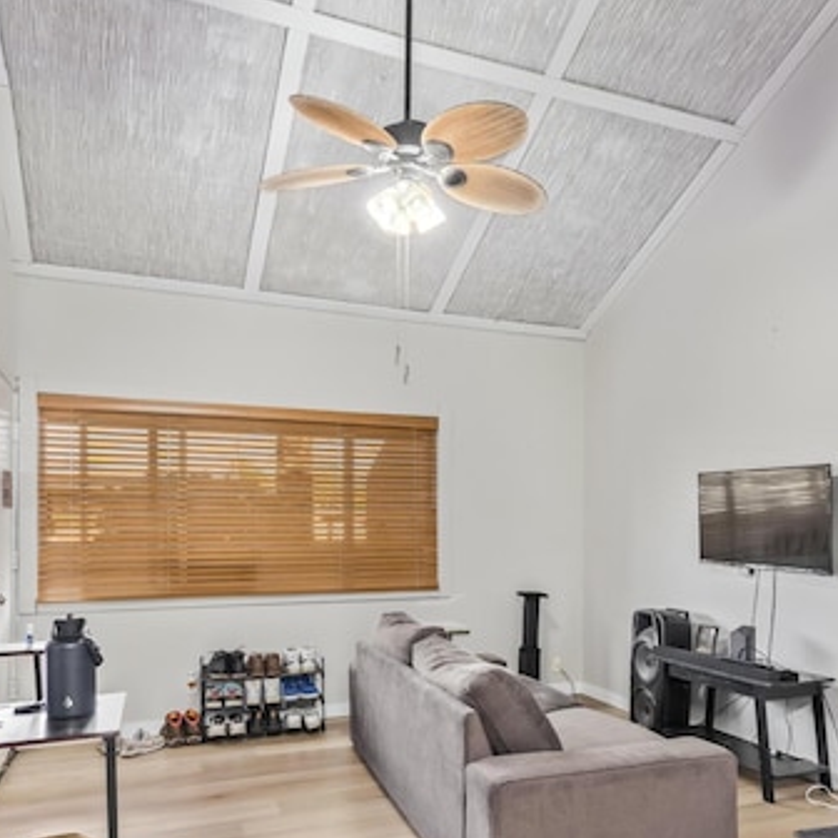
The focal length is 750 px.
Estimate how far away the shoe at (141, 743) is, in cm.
439.5
